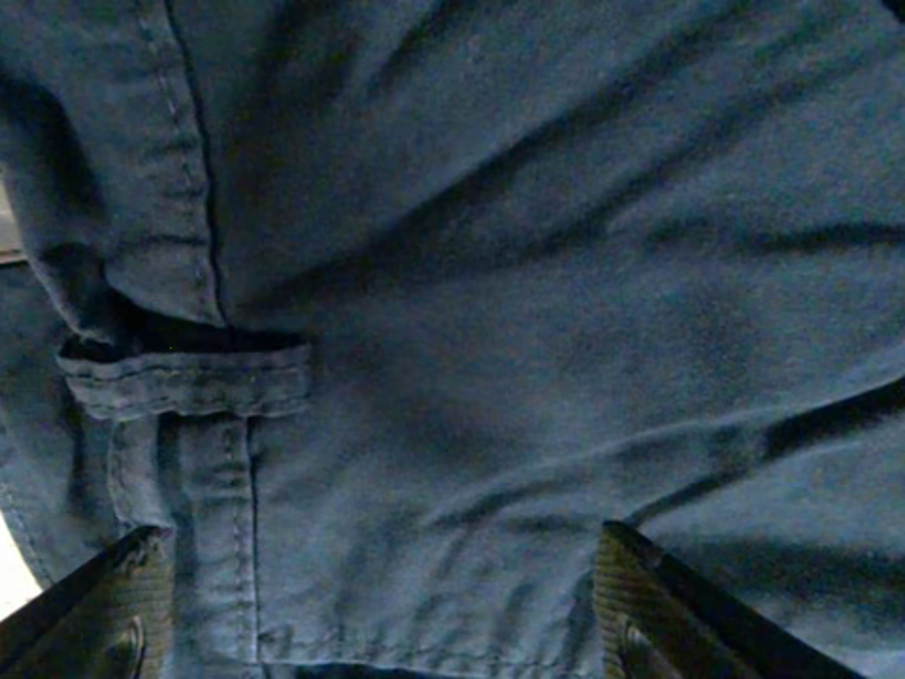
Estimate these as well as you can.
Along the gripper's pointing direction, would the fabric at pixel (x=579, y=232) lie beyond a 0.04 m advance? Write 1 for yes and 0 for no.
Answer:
1
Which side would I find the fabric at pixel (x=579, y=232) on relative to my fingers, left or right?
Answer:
right
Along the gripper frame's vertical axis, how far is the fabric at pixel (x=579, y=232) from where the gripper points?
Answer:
up by 0.037 m
